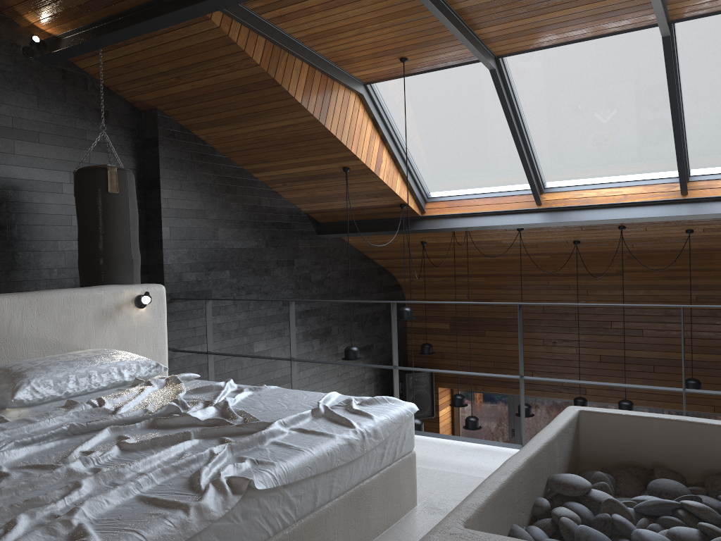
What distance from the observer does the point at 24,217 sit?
4740 millimetres

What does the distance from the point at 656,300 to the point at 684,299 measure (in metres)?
0.30

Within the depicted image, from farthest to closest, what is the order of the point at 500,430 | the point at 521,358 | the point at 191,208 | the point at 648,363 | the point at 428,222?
the point at 500,430, the point at 648,363, the point at 428,222, the point at 191,208, the point at 521,358

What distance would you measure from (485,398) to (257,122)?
582 centimetres

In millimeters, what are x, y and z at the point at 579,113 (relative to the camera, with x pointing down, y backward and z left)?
(-1380, -5545, -1942)

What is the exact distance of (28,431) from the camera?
2314 millimetres

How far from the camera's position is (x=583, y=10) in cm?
443

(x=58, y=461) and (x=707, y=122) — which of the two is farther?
(x=707, y=122)

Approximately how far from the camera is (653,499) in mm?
2085

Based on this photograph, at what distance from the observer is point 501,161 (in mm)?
6294

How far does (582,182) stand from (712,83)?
149 cm

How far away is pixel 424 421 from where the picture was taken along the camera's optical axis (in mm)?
9509

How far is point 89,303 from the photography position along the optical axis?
3.51m

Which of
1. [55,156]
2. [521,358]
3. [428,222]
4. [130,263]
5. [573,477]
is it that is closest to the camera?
[573,477]

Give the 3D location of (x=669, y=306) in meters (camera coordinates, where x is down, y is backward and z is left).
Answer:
(0.21, -3.53, -1.75)

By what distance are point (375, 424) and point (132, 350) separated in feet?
6.60

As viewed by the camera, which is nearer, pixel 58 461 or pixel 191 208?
pixel 58 461

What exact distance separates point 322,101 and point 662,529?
4.34 meters

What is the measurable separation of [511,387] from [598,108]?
14.8 feet

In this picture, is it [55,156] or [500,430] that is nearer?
[55,156]

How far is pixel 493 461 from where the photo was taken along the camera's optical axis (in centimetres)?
371

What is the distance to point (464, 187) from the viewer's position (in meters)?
6.76

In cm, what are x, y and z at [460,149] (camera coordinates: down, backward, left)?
(-121, -634, -102)
